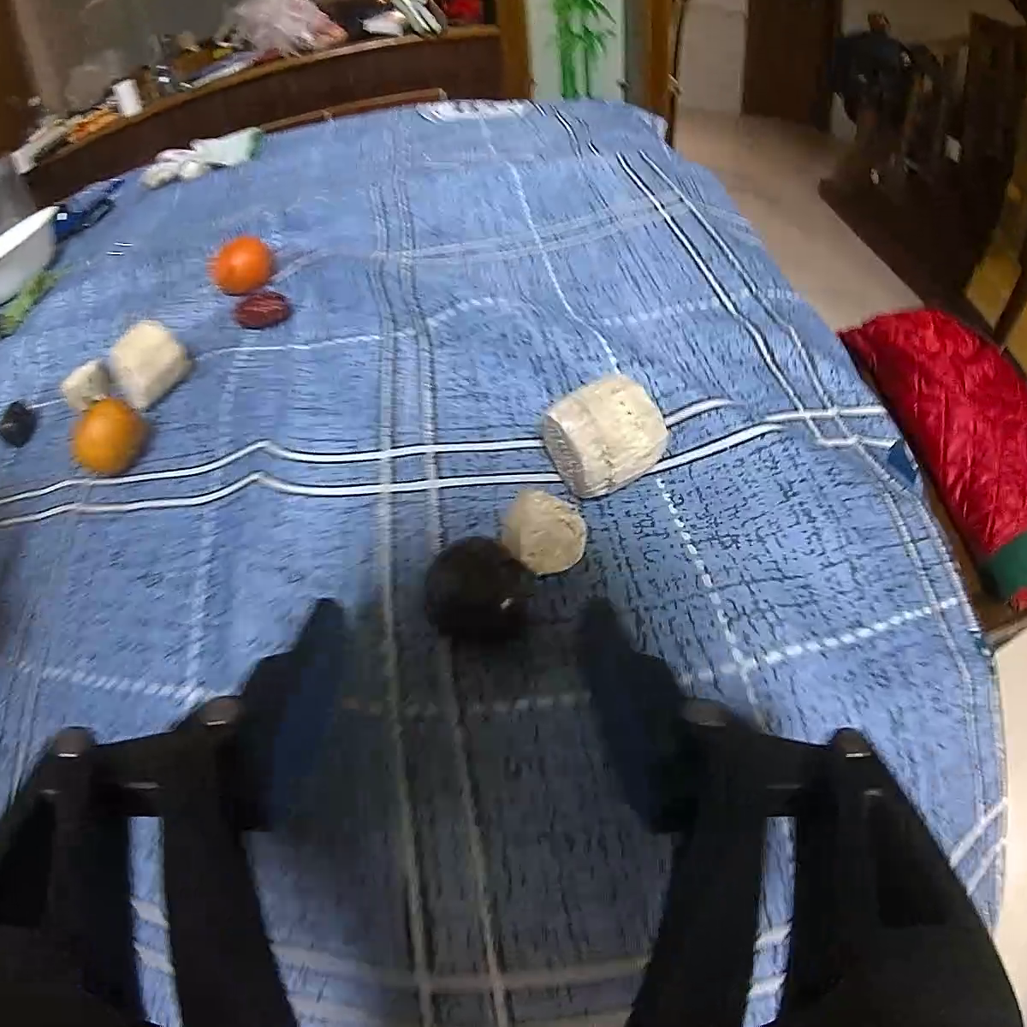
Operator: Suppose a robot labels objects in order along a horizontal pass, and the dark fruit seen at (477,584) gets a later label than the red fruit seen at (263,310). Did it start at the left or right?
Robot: left
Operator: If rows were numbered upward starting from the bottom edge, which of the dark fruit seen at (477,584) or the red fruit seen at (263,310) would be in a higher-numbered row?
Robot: the red fruit
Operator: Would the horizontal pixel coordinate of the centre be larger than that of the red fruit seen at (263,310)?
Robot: yes
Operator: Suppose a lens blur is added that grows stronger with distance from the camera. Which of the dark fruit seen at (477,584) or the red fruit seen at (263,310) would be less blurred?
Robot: the dark fruit
